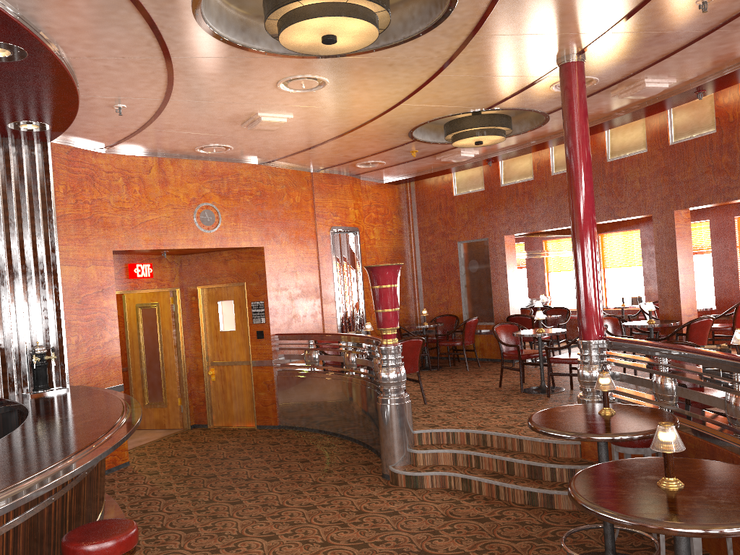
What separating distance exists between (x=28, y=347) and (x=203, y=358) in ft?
9.59

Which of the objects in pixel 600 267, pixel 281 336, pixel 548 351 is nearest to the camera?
pixel 548 351

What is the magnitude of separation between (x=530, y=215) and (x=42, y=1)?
7.60 m

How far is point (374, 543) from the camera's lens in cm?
458

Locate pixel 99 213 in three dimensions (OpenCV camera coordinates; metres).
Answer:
(-3.01, -0.81, 7.13)

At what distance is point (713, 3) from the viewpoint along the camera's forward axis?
4.42 m

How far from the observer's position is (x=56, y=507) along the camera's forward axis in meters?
3.62

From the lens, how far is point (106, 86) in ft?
17.0

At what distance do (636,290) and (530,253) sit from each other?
226 centimetres

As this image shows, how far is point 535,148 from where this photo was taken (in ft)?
29.4

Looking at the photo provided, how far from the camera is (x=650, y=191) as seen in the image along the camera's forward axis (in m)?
8.05

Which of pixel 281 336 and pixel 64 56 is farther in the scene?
pixel 281 336

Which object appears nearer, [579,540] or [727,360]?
[727,360]

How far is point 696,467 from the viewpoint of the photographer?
277 centimetres

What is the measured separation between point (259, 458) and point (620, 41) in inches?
214

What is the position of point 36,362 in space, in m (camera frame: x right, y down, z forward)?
(-3.20, 0.73, 6.15)

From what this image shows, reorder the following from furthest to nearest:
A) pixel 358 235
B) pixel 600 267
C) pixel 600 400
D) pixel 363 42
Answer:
pixel 600 267
pixel 358 235
pixel 600 400
pixel 363 42

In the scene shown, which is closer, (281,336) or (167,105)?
(167,105)

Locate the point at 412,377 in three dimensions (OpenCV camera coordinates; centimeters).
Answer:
(63, 136, 958)

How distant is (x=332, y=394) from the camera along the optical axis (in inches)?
312

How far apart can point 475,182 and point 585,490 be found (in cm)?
858

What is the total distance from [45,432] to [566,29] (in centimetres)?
459

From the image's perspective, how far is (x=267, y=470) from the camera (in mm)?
6670
